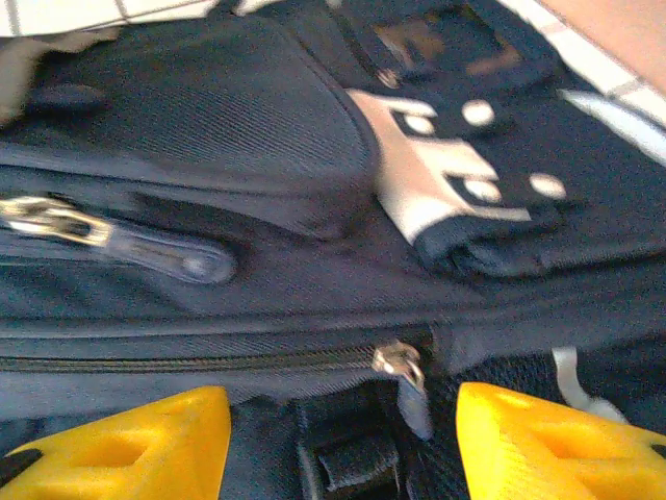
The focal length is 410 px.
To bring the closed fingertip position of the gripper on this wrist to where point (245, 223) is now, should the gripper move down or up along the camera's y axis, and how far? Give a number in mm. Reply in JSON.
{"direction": "up", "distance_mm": 43}

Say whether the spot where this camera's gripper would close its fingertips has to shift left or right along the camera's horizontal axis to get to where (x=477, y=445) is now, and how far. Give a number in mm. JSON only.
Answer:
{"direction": "right", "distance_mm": 27}

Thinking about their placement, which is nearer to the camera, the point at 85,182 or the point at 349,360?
the point at 85,182

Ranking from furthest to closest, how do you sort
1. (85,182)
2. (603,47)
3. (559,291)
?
(603,47) > (559,291) > (85,182)

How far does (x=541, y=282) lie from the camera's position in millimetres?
148

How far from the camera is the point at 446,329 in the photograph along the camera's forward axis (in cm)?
13.1

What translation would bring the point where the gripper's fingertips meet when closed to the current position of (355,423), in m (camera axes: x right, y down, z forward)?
(0.006, 0.025, 0.051)

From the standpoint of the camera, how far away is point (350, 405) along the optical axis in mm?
148

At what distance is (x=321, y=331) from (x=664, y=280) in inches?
5.62

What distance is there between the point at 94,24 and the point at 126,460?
0.470 metres

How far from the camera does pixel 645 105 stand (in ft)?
1.138

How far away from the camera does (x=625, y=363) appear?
0.164 meters

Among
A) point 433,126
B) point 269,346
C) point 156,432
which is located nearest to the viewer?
point 156,432

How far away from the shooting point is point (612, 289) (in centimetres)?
15.5

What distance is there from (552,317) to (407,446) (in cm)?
6.9

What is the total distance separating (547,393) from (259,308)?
11.9cm

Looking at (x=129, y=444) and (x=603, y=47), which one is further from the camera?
(x=603, y=47)

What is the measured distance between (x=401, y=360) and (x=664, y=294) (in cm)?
11.9

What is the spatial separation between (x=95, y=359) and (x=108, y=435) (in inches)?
1.88

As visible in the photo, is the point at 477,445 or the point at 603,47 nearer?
the point at 477,445

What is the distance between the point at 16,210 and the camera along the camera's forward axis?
9.1 centimetres

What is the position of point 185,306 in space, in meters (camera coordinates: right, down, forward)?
(-0.041, 0.015, 0.115)

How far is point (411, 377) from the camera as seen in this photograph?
122 mm

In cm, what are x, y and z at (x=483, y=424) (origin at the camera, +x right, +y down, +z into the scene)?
(2.9, 3.2, 7.8)

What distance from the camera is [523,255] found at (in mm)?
146

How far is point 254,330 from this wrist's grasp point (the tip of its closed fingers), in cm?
3.6

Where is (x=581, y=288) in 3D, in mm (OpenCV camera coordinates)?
(92, 12, 151)
